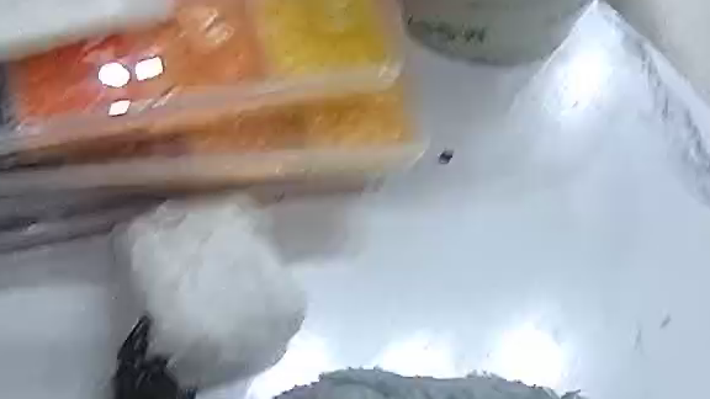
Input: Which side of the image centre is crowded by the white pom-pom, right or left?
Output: Left
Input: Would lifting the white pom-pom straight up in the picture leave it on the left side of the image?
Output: Yes
